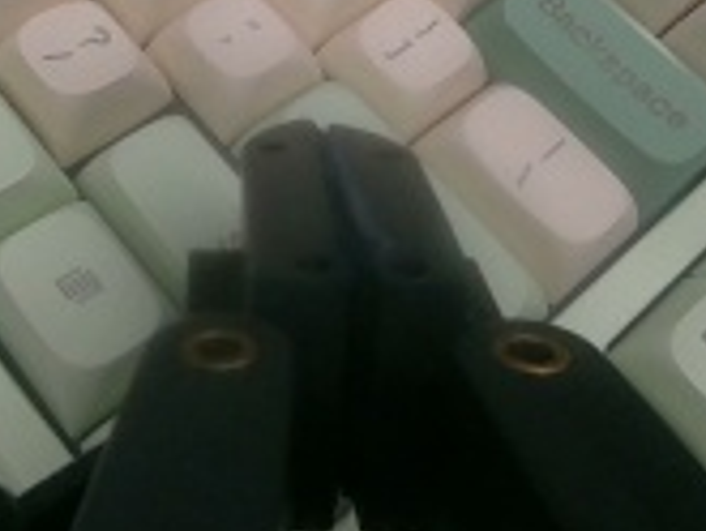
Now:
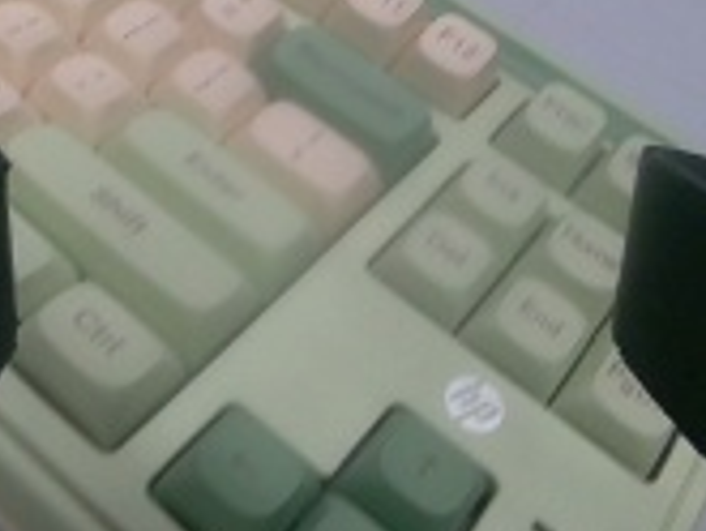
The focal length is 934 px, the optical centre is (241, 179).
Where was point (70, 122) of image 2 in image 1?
[206, 97]
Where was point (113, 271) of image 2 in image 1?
hidden
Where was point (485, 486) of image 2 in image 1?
out of view
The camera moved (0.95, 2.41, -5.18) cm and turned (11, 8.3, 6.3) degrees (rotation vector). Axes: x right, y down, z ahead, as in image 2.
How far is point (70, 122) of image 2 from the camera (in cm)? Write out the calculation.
Same point in image 1: (206, 97)
Lens distortion: small
Without the rotation = (206, 97) rotated by (-11, -8.3, -6.3) degrees = (69, 289)
Shift in y = 289 - 122 = 167 px
Pixels from centre = 289 - 179 = 110 px
Depth = (focal length × move down - pixels from centre × move ahead) / shift = (934 × 2.41 - 110 × (-5.18)) / 167 = (2250.94 - (-569.8)) / 167 = 2820.74 / 167 = 16.9 cm
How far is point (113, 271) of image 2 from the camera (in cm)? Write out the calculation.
Same point in image 1: hidden, so can't triangulate
Estimated depth ≈ 14.9 cm
